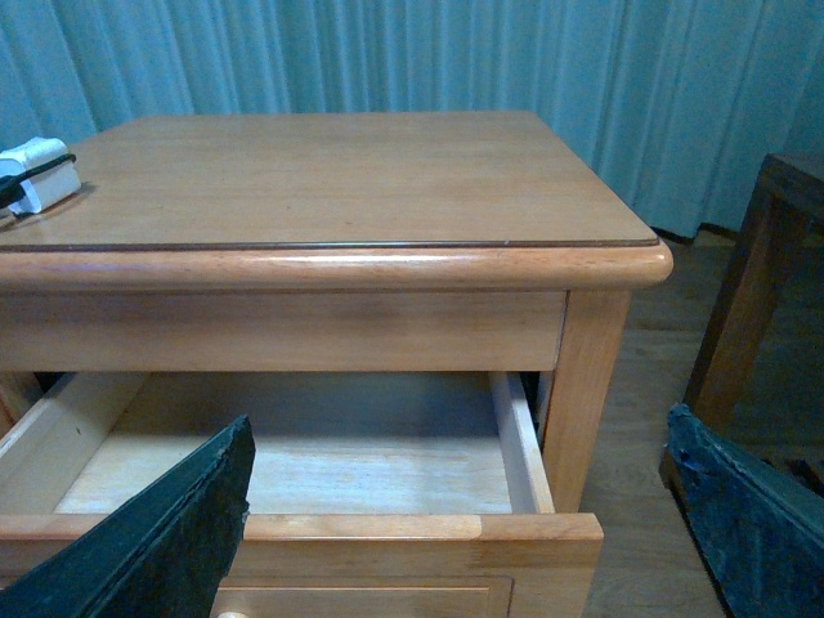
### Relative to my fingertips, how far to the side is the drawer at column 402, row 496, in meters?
Left by 0.016 meters.

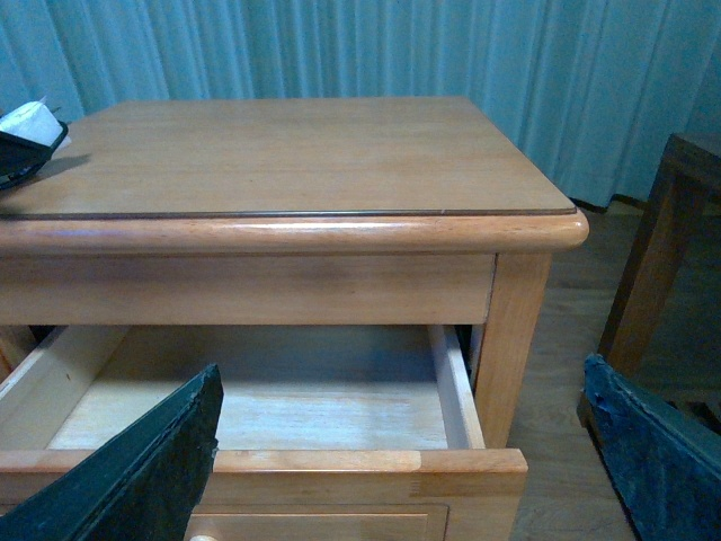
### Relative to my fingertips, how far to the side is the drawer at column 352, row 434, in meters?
Left by 0.016 meters.

